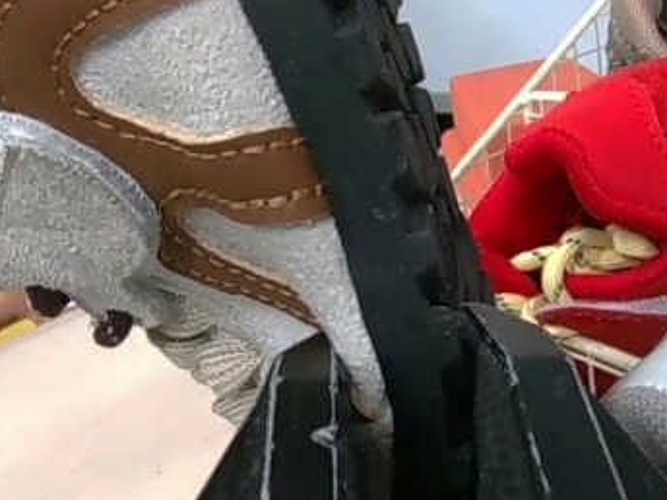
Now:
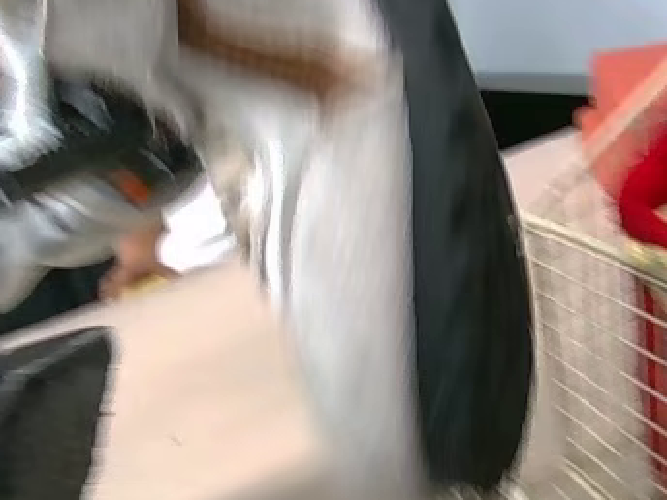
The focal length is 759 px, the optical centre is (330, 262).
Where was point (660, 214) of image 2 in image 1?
[509, 258]
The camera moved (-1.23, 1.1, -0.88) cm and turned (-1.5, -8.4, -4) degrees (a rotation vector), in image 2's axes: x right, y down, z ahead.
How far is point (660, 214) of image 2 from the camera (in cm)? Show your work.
In image 1: (509, 258)
Lens distortion: small
With the camera's turn undone = (509, 258) rotated by (1.5, 8.4, 4) degrees = (632, 255)
Disparity in y = 255 - 214 = 41 px
Pixels from centre = 255 - 262 = -7 px
Depth = (focal length · move down - pixels from centre · move ahead) / disparity = (759 · 1.1 - (-7) · (-0.88)) / 41 = (834.9 - 6.16) / 41 = 828.74 / 41 = 20.2 cm
